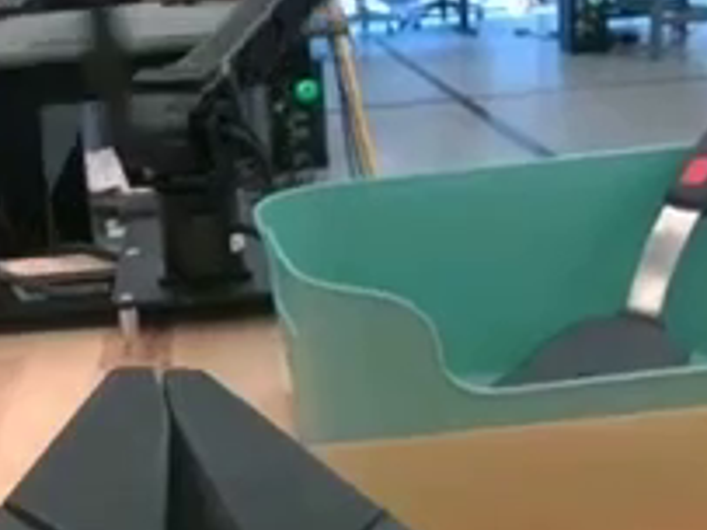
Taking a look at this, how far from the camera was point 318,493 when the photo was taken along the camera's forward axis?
0.264 feet

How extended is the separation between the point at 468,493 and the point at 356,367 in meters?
0.065

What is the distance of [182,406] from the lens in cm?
9.4

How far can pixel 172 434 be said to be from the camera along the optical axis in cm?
8.9

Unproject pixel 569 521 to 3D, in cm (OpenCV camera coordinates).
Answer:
(7.7, 9.6, 46.3)

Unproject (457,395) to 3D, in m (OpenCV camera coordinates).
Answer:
(0.037, 0.050, 0.461)

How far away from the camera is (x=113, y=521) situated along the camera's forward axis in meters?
0.072

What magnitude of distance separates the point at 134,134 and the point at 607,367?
32.5cm

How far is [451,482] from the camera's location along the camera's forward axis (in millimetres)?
450

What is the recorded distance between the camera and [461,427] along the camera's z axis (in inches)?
17.96

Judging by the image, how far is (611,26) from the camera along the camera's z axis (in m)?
5.642

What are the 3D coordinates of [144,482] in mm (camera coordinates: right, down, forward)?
(-15, 15, 78)

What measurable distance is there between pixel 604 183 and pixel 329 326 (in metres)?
0.238

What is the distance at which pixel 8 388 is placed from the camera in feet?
2.215

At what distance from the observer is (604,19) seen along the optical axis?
18.353ft

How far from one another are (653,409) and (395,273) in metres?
0.194

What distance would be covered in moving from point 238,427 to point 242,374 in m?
0.591
